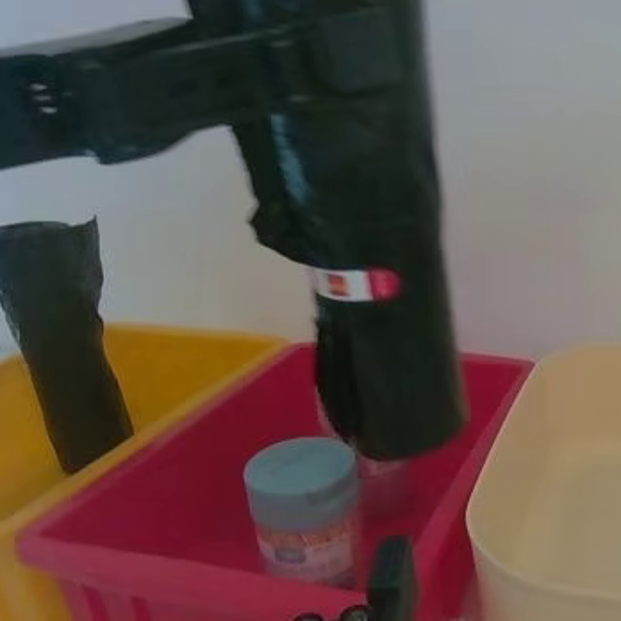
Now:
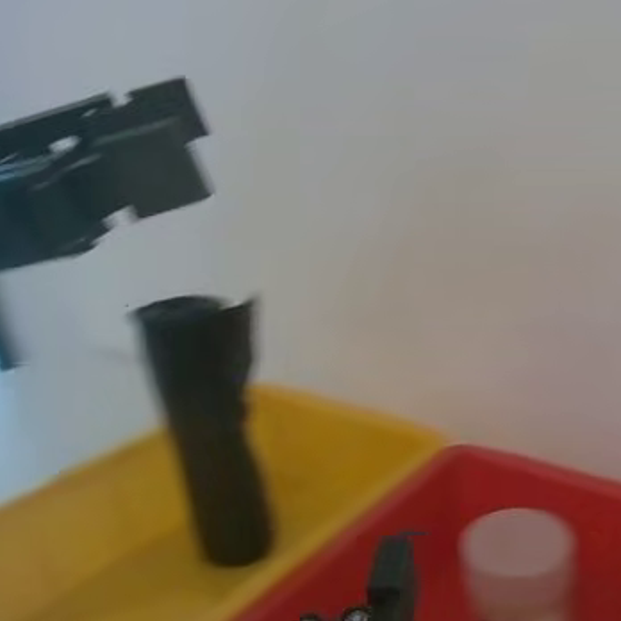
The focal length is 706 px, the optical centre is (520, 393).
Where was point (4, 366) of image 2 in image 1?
out of view
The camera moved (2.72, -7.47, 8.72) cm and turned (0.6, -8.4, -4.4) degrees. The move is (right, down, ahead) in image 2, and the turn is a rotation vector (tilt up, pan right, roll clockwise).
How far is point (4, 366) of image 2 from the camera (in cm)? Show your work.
Same point in image 1: out of view, so can't triangulate
Estimated depth ≈ 73.4 cm
